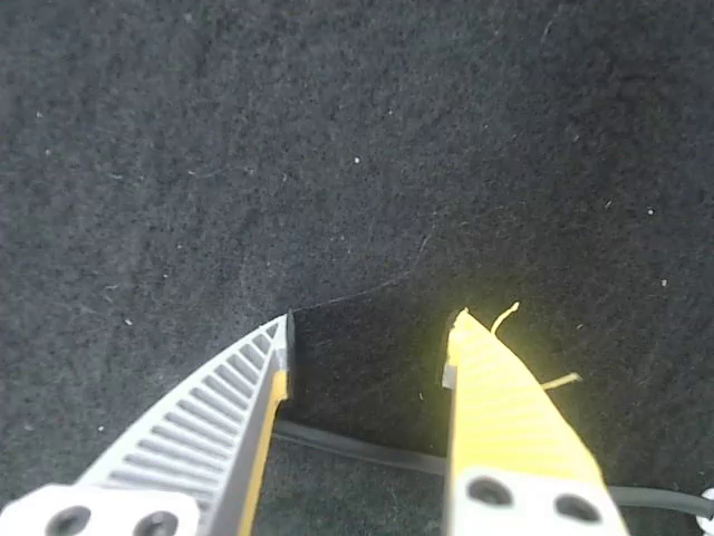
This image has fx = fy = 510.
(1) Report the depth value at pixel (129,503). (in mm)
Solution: That's 68 millimeters.
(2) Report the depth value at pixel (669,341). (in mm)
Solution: That's 129 millimeters.
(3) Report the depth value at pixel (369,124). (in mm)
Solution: That's 114 millimeters.
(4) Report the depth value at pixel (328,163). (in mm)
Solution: That's 114 millimeters.
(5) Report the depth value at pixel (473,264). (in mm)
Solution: That's 121 millimeters.
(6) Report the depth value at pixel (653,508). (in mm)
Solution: That's 138 millimeters.
